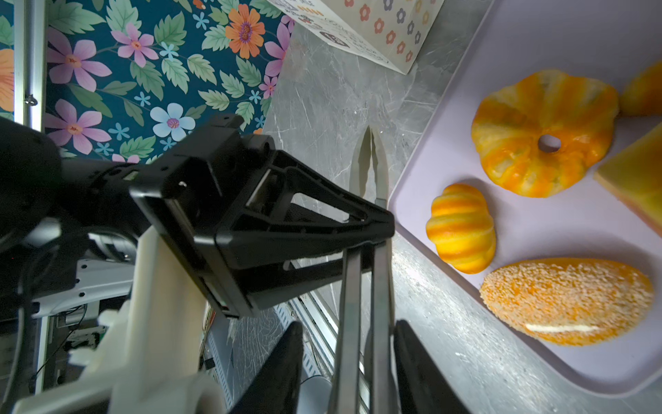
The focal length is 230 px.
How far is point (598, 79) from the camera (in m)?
0.210
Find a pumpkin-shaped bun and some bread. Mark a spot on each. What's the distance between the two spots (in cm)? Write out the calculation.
Pumpkin-shaped bun: at (559, 105), depth ~ 20.1 cm
Bread: at (575, 302), depth ~ 17.6 cm
Offset in the image plane ~ 15.0 cm
Depth offset = 20.1 - 17.6 = 2.5 cm
Total distance = sqrt(offset in the image plane**2 + depth offset**2) = sqrt(15.0**2 + 2.5**2) = 15.2 cm
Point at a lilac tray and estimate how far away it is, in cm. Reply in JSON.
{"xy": [598, 39], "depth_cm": 21.1}
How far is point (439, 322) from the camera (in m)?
0.294
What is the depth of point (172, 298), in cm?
9.6
